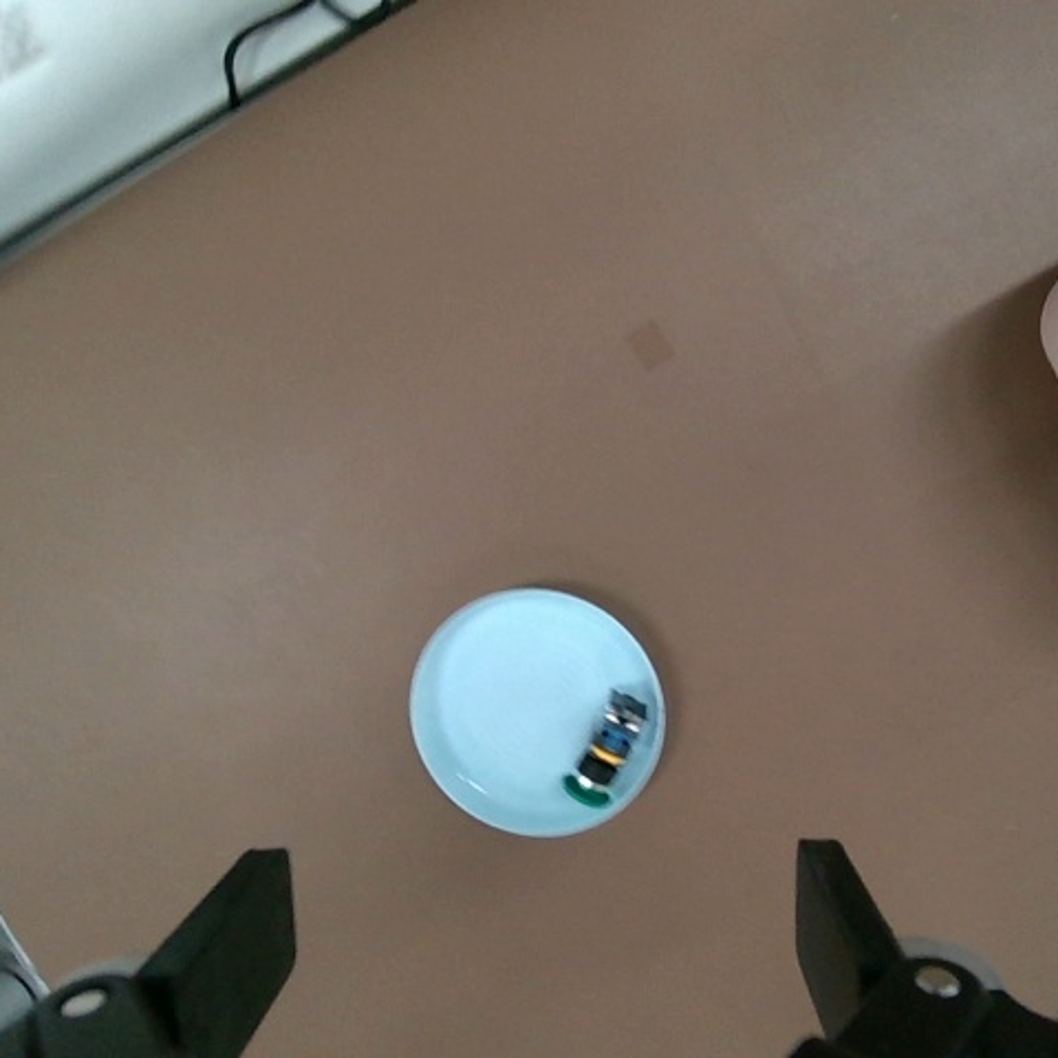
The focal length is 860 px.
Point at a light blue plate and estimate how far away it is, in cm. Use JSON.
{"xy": [516, 677], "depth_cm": 63.2}
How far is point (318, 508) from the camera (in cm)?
63.3
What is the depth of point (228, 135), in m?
0.604
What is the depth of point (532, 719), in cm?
63.5
